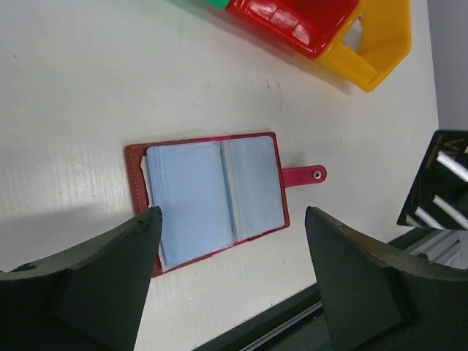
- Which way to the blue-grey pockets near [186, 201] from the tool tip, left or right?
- Should be left.
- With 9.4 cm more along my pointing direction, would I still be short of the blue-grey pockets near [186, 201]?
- No
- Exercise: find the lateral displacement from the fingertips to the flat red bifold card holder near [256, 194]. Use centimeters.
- 2.2 cm right to line up with the flat red bifold card holder near [256, 194].
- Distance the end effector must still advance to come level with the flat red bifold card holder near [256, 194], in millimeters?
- About 88 mm along the axis.
